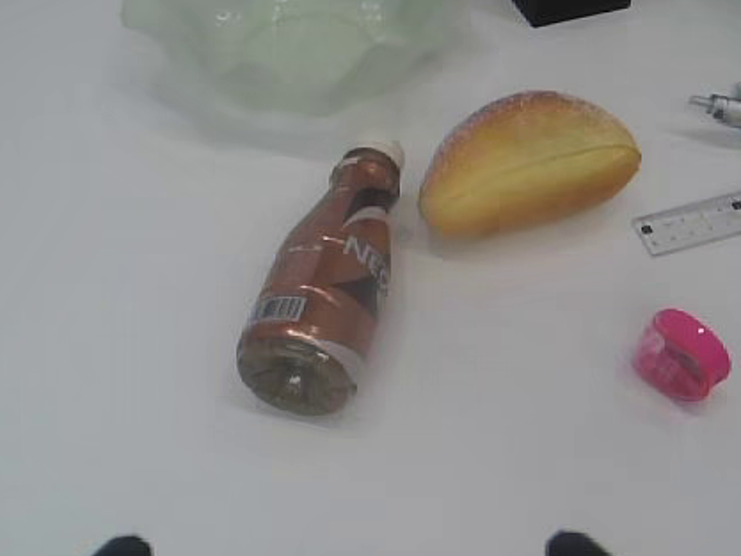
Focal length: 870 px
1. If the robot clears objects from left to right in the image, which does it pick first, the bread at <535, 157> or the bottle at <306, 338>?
the bottle
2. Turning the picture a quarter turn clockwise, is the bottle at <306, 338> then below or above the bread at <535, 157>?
above
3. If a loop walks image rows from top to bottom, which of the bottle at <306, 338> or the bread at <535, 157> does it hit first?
the bread
